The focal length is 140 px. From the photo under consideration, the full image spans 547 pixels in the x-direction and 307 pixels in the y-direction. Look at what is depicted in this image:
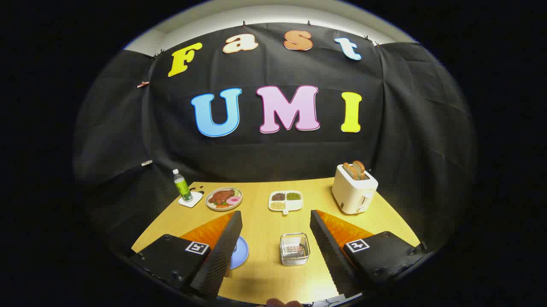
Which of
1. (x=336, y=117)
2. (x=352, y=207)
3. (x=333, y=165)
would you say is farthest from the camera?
(x=333, y=165)

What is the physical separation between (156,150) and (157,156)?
0.055 m

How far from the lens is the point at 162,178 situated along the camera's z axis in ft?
2.825

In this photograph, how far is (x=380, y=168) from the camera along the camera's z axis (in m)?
0.920

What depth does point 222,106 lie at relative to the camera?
740 mm

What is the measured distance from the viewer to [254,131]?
2.648 ft

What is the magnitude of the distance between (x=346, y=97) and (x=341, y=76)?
17.3cm

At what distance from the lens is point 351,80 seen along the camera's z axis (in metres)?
0.713

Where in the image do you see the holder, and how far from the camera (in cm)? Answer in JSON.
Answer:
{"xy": [295, 249], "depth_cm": 35.1}

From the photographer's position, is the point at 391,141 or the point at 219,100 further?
the point at 391,141

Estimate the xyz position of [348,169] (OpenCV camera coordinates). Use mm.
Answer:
(312, 49, 549)

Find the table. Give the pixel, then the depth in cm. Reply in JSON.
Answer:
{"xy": [265, 221], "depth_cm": 51.7}

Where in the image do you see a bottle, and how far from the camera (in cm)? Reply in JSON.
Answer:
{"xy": [182, 185], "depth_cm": 62.5}

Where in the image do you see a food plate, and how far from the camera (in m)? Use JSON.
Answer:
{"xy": [224, 198], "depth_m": 0.668}

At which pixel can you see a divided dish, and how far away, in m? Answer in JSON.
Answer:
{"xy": [285, 201], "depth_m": 0.633}

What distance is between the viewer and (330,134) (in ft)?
2.753

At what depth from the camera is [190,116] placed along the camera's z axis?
2.438 ft

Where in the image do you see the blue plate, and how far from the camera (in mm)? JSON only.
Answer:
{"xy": [240, 251], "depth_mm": 356}

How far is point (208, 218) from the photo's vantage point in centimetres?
53.4

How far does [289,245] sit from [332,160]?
709mm

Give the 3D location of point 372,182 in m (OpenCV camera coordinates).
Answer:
(0.368, 0.102, 0.443)

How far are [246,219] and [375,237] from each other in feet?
1.854

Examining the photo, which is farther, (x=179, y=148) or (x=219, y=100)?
(x=179, y=148)
